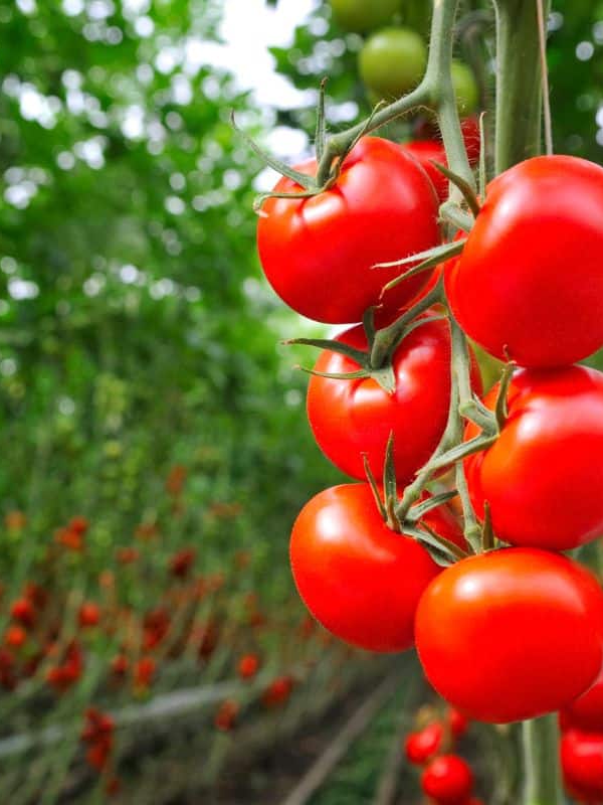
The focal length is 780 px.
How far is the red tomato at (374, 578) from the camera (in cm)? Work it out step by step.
Edges: (296, 517), (413, 645)
Real size: about 8.5 cm
Apparent size = sqrt((413 - 296)^2 + (645 - 517)^2) = 173 px
Distance = focal length * real size / apparent size = 780 * 8.5 / 173 = 38.3 cm
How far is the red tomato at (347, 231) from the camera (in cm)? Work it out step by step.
Edges: (359, 140), (359, 321)
Real size: about 8.7 cm
Apparent size = 321 - 140 = 181 px
Distance = focal length * real size / apparent size = 780 * 8.7 / 181 = 37.5 cm
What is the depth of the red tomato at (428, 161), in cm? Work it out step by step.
Edges: (408, 141), (445, 200)
Real size: about 3.8 cm
Apparent size = sqrt((445 - 408)^2 + (200 - 141)^2) = 70 px
Distance = focal length * real size / apparent size = 780 * 3.8 / 70 = 42.3 cm
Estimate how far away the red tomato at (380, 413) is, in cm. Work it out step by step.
Edges: (411, 330), (410, 481)
Real size: about 7.4 cm
Apparent size = sqrt((411 - 410)^2 + (481 - 330)^2) = 151 px
Distance = focal length * real size / apparent size = 780 * 7.4 / 151 = 38.2 cm
